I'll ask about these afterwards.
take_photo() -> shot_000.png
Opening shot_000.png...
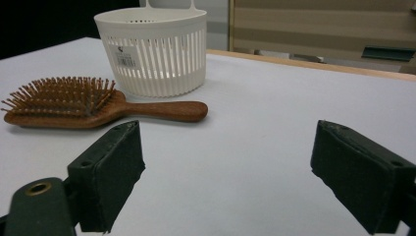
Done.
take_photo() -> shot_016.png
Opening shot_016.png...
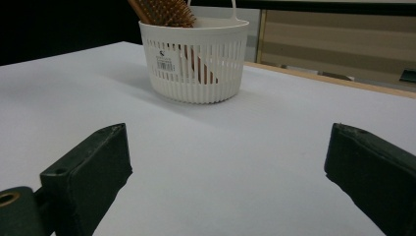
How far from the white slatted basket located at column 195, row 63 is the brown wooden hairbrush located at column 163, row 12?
about 4 inches
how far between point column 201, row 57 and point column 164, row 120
about 4 inches
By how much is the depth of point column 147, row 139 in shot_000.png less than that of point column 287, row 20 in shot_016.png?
42 inches
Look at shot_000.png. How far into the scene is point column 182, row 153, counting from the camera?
about 8 inches
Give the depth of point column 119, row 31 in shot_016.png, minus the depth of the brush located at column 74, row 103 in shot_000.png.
27 inches
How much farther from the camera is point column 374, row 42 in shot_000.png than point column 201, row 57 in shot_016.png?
34 inches
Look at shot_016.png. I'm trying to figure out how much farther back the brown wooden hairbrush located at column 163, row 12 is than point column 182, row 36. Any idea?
about 2 inches
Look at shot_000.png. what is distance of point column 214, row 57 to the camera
about 17 inches
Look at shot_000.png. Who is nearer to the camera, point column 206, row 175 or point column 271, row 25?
point column 206, row 175
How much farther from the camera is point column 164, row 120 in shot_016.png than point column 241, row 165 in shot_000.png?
3 inches
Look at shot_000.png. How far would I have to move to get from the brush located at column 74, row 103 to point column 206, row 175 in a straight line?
about 7 inches
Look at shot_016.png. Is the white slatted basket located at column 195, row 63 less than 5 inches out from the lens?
no
